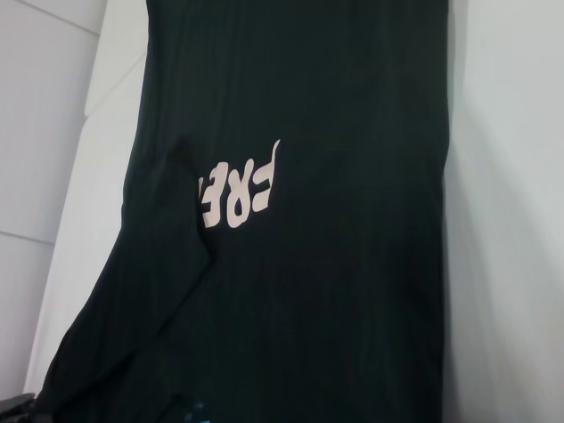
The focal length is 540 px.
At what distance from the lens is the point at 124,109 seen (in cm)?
71.8

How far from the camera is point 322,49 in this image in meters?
0.352

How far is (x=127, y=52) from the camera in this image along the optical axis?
2.556 feet

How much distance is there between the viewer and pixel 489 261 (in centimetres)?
21.8

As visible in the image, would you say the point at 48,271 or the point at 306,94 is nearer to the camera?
the point at 306,94

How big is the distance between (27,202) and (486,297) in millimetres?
842

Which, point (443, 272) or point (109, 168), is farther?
point (109, 168)

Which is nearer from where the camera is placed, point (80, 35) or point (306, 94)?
point (306, 94)

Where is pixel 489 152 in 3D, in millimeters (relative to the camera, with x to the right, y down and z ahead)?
(89, -25, 231)

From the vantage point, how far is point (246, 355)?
0.328 m

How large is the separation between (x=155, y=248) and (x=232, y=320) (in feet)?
0.494

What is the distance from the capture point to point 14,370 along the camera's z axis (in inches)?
32.98

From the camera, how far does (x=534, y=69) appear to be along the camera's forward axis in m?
0.225

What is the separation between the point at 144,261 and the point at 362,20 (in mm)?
283

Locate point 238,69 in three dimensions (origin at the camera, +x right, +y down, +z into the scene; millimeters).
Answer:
(-36, -119, 451)

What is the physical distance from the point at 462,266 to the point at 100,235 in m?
0.528

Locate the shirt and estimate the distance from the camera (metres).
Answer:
[309, 292], 0.295 metres

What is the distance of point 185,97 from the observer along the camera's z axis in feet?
1.745
